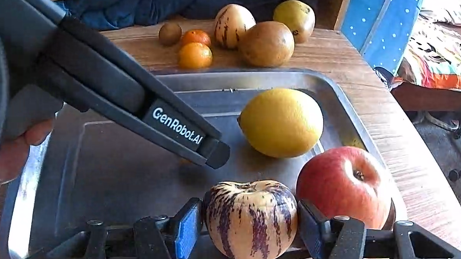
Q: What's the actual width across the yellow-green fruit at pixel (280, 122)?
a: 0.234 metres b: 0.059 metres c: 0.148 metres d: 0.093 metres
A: b
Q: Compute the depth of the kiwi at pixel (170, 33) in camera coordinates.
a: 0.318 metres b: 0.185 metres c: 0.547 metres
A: a
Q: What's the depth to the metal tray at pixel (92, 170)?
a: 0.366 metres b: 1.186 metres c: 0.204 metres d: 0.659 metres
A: c
